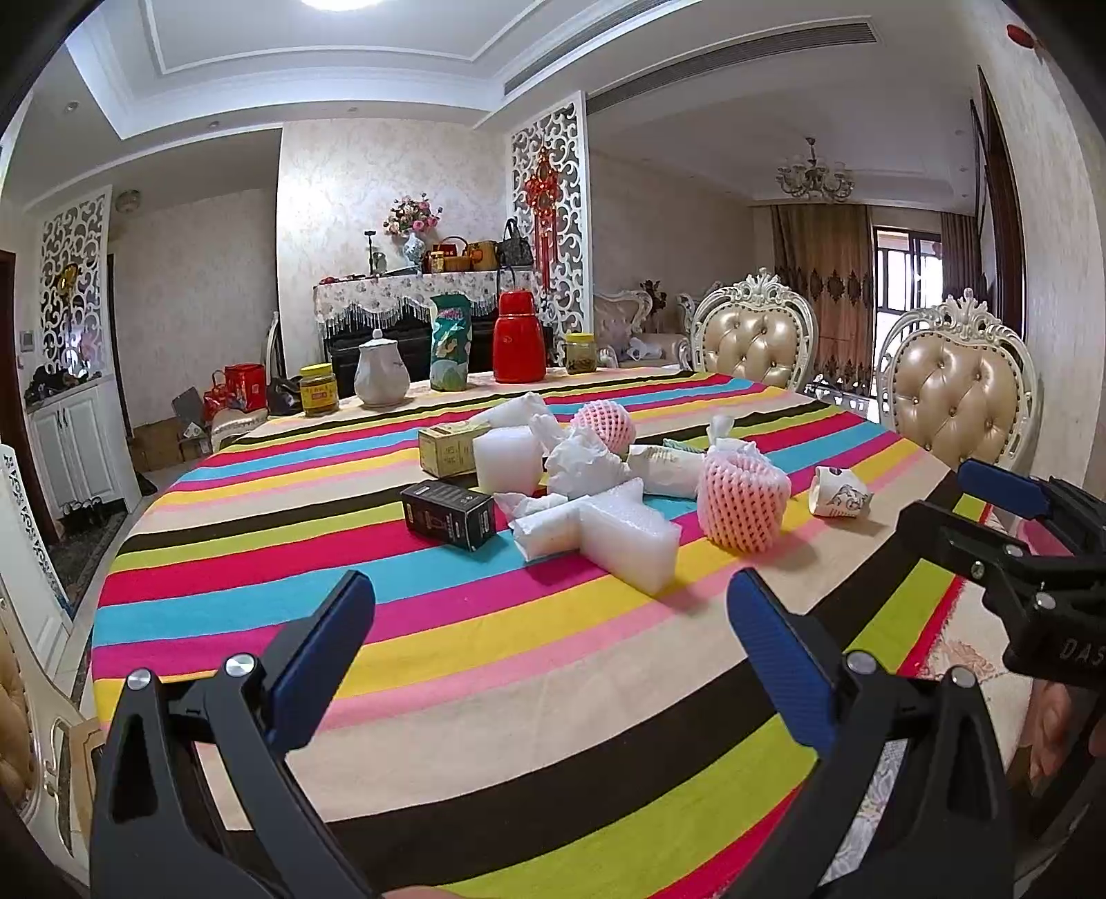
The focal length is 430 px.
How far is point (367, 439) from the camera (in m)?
0.67
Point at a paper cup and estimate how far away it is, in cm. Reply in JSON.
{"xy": [838, 494], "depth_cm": 34.7}
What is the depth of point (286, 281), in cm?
222.8
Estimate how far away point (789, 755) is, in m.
0.15
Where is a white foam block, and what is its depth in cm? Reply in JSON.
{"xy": [631, 541], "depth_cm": 29.7}
